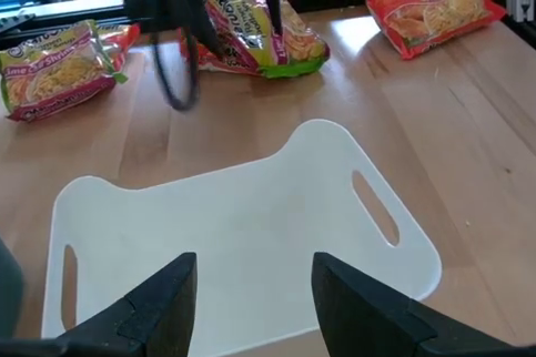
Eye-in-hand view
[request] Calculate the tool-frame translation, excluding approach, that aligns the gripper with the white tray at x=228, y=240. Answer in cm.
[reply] 0.4 left, 7.2 down
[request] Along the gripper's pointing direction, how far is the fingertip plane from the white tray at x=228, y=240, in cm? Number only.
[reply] 16.7
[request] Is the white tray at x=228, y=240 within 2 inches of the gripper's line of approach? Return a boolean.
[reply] False
